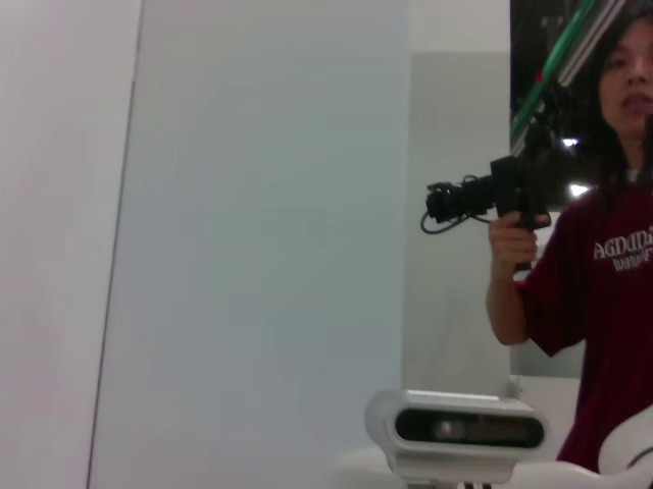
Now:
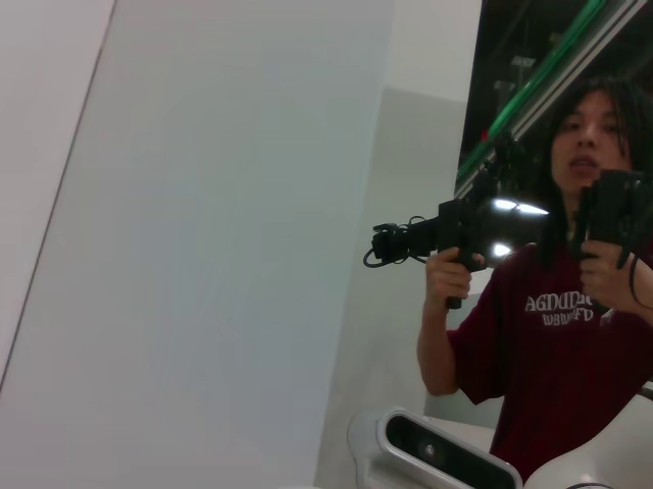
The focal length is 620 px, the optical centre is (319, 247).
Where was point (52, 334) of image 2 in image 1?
[136, 353]
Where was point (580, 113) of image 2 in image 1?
[624, 48]
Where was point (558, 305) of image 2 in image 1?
[627, 247]
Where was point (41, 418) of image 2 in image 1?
[139, 430]
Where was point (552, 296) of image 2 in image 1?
[620, 240]
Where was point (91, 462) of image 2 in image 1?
[190, 464]
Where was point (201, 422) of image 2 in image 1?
[284, 414]
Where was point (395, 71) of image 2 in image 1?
[428, 34]
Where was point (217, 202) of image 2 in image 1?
[264, 205]
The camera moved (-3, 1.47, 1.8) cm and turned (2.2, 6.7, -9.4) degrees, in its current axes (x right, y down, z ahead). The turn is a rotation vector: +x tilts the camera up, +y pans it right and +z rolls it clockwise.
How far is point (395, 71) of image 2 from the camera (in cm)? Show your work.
Same point in image 1: (428, 34)
Lens distortion: small
With the camera's turn undone = (428, 34) rotated by (-2.2, -6.7, 9.4) degrees = (384, 78)
Disparity in x = 384 − 395 = -11 px
Pixels from centre = 384 − 319 = 65 px
Depth = (focal length × move right − pixels from centre × move ahead) ÷ disparity = (620 × (-3) − 65 × 1.8) ÷ (-11) = (-1860 − 117) ÷ (-11) = -1977 ÷ (-11) = 179.7 cm
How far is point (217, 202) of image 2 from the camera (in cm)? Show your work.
Same point in image 1: (264, 205)
Lens distortion: small
With the camera's turn undone = (264, 205) rotated by (-2.2, -6.7, 9.4) degrees = (196, 214)
Disparity in x = 196 − 217 = -21 px
Pixels from centre = 196 − 319 = -123 px
Depth = (focal length × move right − pixels from centre × move ahead) ÷ disparity = (620 × (-3) − (-123) × 1.8) ÷ (-21) = (-1860 − (-221.4)) ÷ (-21) = -1638.6 ÷ (-21) = 78.0 cm
